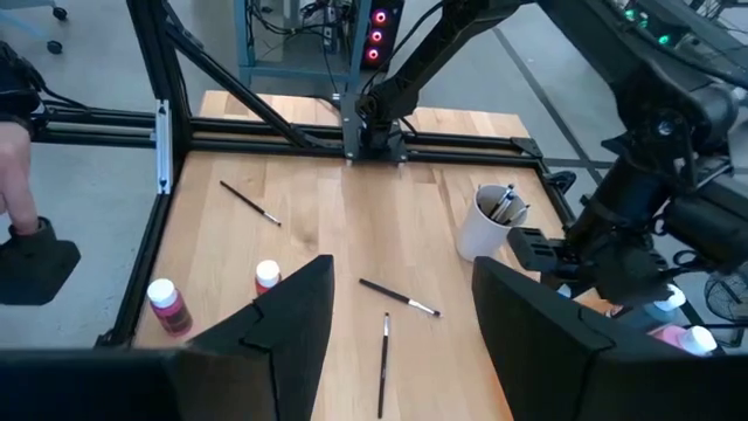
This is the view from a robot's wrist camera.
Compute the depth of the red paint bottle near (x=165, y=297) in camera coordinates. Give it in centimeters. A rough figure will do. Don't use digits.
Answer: forty-two centimetres
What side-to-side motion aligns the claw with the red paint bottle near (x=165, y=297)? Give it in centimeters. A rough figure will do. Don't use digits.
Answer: left: twenty-four centimetres
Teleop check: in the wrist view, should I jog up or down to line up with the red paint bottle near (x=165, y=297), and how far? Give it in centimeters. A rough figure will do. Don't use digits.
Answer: down: nineteen centimetres
